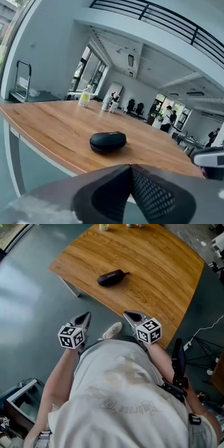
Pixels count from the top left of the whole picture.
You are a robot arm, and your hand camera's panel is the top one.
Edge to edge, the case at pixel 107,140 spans 6.5 cm.
